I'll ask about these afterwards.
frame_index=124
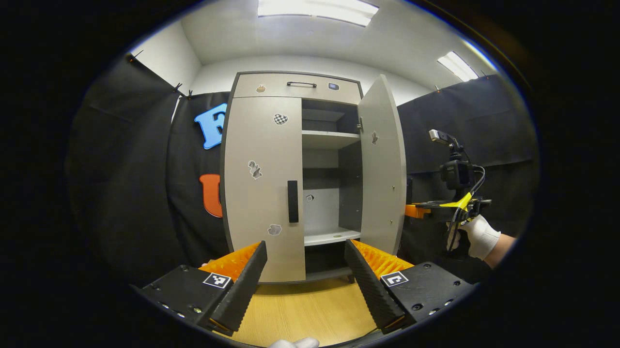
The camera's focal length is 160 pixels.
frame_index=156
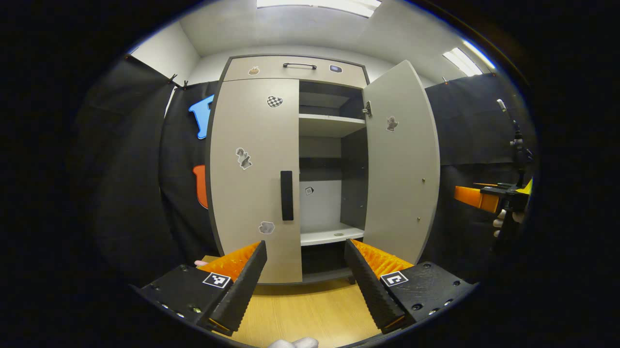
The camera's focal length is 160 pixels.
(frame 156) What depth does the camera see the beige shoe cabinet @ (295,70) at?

~399 millimeters.

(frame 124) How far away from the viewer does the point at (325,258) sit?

~703 millimeters.

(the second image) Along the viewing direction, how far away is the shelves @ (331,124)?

~501 millimeters.

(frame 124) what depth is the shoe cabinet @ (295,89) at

~487 millimeters.

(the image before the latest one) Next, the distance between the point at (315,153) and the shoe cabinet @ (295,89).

~393 millimeters.

